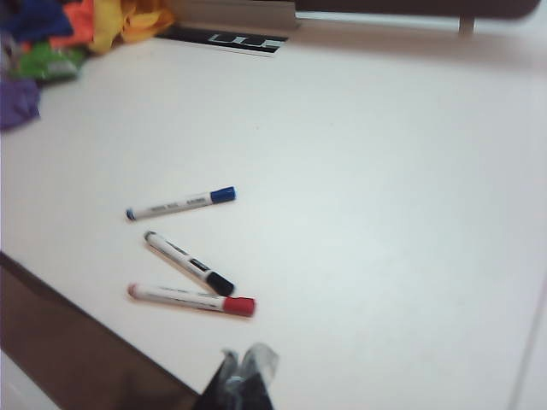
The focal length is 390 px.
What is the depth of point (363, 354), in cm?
35.5
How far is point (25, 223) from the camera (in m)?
0.553
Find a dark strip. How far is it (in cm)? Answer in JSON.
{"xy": [82, 365], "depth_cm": 40.0}
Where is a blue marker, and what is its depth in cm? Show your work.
Position in the image: (226, 194)
Edge pixels: (127, 215), (235, 192)
Apparent span = √((235 - 127)² + (215 - 192)²) = 110 px
Physical span ≈ 14.6 cm
Depth = focal length · physical span / apparent span = 390 · 14.6 / 110 = 51.8 cm
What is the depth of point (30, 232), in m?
0.537
